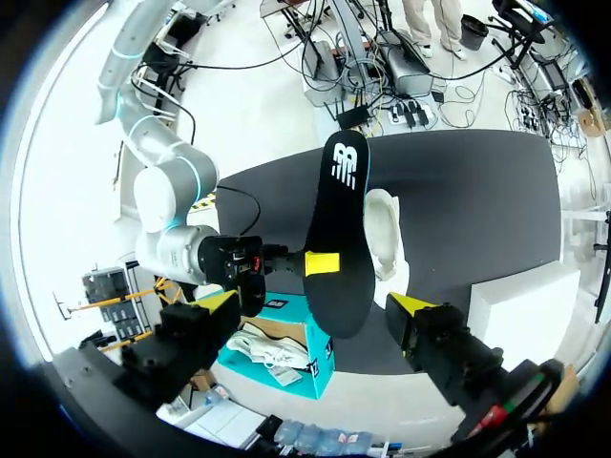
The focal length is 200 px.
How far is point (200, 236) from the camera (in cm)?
26.2
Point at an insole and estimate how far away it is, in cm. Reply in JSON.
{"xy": [340, 296], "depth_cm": 22.6}
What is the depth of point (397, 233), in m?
0.377
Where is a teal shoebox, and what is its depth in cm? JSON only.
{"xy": [284, 317], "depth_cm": 43.2}
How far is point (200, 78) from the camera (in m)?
1.847
